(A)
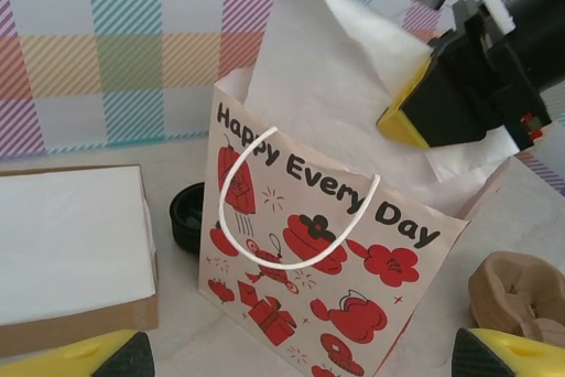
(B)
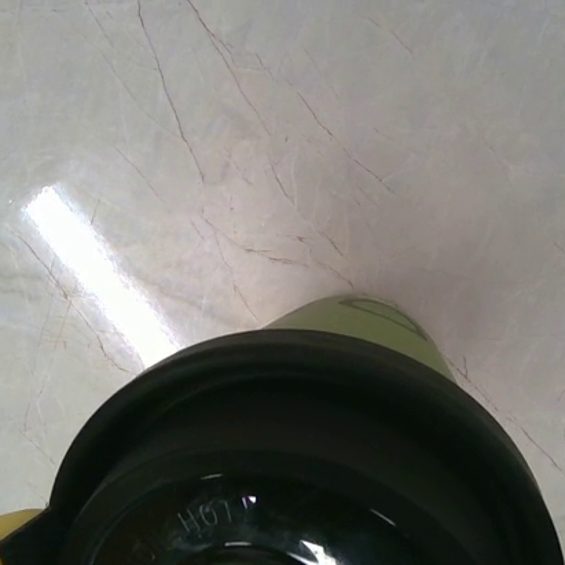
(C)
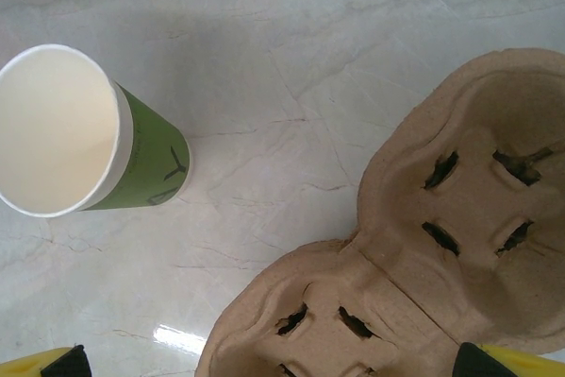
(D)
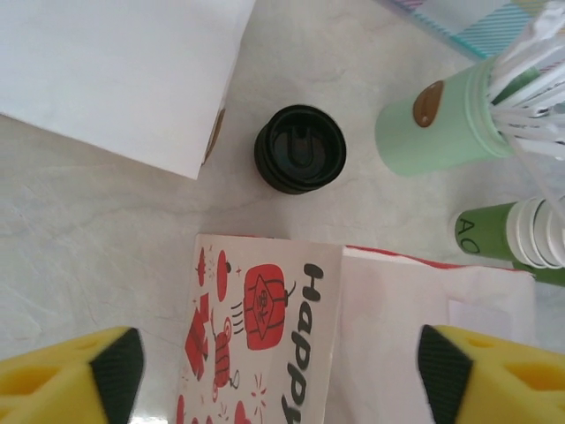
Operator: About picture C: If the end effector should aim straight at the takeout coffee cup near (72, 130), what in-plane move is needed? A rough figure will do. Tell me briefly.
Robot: That's 12 centimeters left and 2 centimeters up.
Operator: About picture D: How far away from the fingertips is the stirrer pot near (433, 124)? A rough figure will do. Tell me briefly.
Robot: About 36 centimeters from the stirrer pot near (433, 124).
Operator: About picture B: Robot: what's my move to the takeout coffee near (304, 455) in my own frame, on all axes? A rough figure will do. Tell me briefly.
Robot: The move is 0 centimeters left, 3 centimeters up and 1 centimeter back.
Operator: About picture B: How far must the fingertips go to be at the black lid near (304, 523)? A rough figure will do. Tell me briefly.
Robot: Close to 2 centimeters.
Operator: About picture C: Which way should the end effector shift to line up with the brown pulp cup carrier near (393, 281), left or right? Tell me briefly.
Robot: Right, I think.
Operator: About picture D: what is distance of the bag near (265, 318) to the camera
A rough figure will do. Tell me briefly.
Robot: Maybe 18 centimeters.
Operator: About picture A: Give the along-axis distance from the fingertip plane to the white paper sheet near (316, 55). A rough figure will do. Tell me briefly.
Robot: Around 23 centimeters forward.
